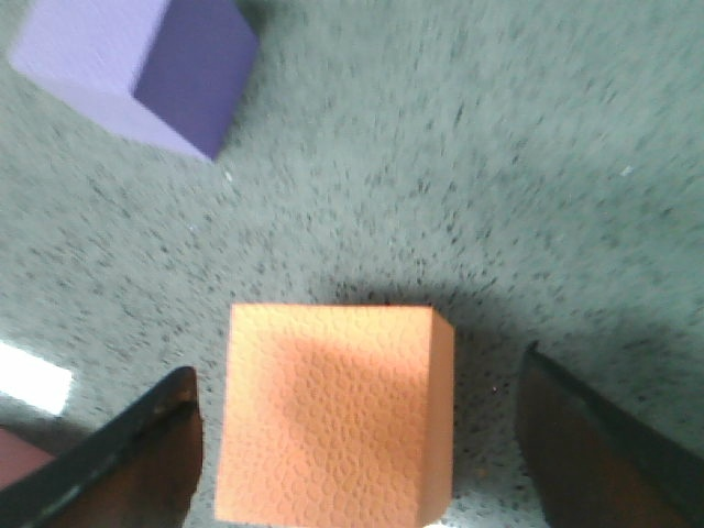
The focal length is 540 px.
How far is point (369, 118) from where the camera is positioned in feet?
0.76

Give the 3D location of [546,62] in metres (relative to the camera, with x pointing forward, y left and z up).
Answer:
(0.216, -0.078, 0.075)

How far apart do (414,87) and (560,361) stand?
12.3 cm

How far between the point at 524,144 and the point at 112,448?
0.590ft

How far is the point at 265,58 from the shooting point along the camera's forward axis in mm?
246

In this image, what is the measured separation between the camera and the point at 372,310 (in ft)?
0.49

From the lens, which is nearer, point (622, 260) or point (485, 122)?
point (622, 260)

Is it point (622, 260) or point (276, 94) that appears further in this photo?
point (276, 94)

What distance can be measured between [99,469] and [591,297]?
0.17 m

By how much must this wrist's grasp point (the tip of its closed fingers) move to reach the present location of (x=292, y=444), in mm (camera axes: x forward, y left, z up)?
(31, 18, -21)

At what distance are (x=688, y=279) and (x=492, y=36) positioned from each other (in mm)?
119

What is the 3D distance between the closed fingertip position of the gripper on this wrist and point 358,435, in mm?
33

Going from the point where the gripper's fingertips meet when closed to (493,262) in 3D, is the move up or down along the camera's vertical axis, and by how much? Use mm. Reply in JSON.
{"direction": "up", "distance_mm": 28}

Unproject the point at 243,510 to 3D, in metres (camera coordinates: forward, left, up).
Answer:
(0.148, 0.028, -0.070)

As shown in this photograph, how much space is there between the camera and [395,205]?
0.719 feet

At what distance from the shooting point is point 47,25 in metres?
0.20

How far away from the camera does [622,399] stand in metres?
0.18

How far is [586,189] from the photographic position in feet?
0.66

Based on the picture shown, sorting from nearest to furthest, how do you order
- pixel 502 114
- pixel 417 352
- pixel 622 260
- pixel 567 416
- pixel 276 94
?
pixel 567 416 → pixel 417 352 → pixel 622 260 → pixel 502 114 → pixel 276 94

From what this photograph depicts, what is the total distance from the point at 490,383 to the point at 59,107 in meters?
0.24

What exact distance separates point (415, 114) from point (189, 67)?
0.09 m

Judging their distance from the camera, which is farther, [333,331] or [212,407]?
[212,407]

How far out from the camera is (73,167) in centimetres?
26.5

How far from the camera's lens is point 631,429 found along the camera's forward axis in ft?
0.27

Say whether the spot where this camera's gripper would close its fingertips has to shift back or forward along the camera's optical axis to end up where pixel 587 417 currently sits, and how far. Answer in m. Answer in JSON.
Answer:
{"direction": "back", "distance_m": 0.031}

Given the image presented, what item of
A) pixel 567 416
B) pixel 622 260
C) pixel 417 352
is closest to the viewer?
pixel 567 416

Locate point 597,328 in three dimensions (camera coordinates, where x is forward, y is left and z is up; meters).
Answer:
(0.189, -0.087, -0.027)
